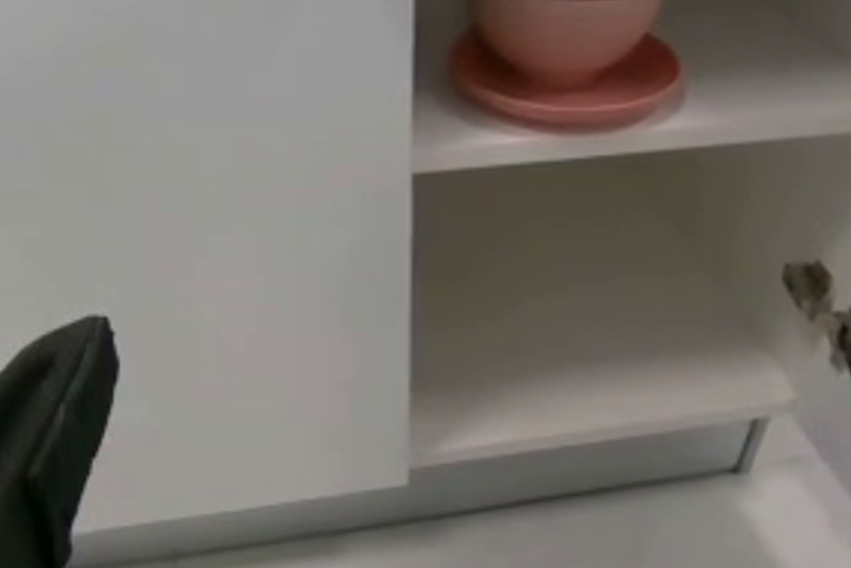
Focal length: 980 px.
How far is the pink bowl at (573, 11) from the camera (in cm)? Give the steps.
Actual size ≈ 13.0 cm
Opposite edges: (473, 11), (658, 11)
Size in the image = 658 - 473 = 185 px
Distance from the camera = focal length · actual size / size in the image = 980 · 13.0 / 185 = 68.9 cm
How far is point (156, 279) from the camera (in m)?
0.659
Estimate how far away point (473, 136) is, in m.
0.677
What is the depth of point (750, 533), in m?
0.940
